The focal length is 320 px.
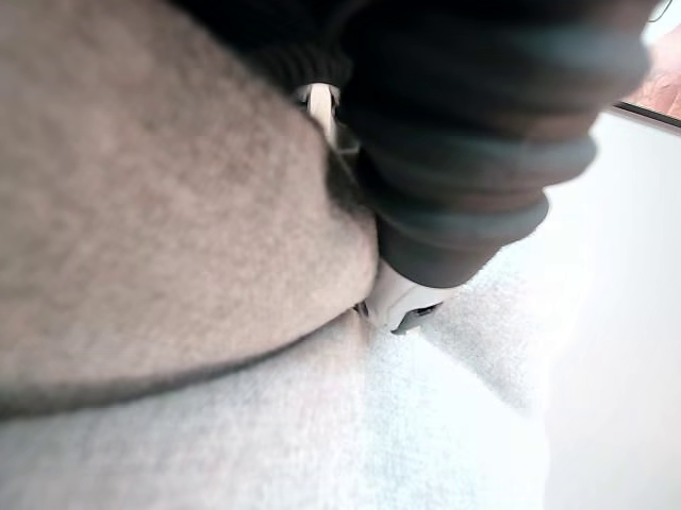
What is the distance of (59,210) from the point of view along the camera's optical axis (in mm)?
47

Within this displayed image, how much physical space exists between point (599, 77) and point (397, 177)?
0.033m

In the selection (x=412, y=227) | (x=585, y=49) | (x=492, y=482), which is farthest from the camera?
(x=492, y=482)

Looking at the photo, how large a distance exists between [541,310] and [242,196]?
103 millimetres

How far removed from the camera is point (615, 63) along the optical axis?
45 millimetres

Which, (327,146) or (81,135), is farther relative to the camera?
(327,146)

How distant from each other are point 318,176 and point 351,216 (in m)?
0.013

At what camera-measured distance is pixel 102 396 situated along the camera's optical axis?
0.203 ft

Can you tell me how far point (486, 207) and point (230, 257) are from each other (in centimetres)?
5.1

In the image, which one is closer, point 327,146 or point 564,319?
point 327,146

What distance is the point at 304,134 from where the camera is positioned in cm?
6.5

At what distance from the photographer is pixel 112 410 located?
0.209 ft

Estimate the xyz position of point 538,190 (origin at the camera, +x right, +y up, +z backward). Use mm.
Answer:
(37, 15, -63)

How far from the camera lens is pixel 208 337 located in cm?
6.8

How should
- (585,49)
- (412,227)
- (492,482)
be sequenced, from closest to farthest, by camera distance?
(585,49) < (412,227) < (492,482)

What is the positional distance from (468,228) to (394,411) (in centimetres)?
6.0

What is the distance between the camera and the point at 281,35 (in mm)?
61

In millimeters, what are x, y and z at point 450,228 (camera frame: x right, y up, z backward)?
(21, 7, -65)

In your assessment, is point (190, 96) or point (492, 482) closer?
point (190, 96)

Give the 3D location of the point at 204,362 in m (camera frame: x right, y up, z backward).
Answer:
(-0.031, -0.021, -0.071)

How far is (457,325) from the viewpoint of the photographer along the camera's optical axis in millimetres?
112

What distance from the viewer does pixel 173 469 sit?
0.062m

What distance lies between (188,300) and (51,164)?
0.094ft
